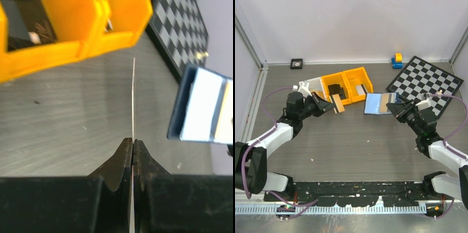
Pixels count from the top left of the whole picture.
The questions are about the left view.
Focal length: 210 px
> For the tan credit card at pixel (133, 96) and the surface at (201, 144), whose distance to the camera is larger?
The surface at (201, 144)
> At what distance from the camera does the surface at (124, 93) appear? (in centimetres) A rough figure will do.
38 centimetres
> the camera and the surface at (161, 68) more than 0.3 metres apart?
Yes
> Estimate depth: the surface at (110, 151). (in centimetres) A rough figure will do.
35 centimetres
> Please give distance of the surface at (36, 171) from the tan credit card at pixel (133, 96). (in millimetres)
221 millimetres
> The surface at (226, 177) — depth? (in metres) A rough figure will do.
0.03 metres
